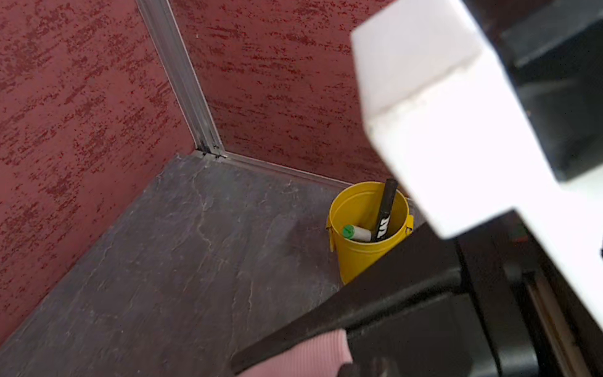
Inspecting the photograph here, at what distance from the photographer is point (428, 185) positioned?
0.194ft

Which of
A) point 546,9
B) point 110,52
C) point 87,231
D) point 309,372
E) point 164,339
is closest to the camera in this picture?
point 546,9

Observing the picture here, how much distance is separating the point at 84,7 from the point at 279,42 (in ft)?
0.854

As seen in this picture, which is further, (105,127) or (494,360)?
(105,127)

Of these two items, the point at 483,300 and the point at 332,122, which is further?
the point at 332,122

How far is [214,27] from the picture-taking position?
66.0 cm

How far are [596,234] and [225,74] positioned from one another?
0.704 meters

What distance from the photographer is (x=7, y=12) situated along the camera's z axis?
519mm

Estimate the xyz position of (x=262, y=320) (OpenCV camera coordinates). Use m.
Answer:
(-0.044, 0.156, 0.566)

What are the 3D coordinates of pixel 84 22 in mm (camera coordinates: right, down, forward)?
(-288, -214, 598)

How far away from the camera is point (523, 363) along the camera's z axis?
9.3 centimetres

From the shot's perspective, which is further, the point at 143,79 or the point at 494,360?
the point at 143,79

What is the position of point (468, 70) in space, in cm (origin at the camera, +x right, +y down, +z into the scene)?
(2.1, -1.4, 4.9)

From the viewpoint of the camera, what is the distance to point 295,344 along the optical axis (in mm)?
127

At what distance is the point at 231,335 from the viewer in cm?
56.2

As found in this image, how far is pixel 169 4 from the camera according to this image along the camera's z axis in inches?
26.46

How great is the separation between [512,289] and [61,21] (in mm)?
633

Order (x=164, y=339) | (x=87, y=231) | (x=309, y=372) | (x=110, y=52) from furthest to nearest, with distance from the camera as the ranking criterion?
(x=87, y=231)
(x=110, y=52)
(x=164, y=339)
(x=309, y=372)

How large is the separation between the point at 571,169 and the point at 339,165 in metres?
0.682

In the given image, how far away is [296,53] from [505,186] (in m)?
0.589

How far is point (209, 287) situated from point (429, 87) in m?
0.597

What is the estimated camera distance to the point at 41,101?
1.898 ft

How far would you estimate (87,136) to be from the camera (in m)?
0.648
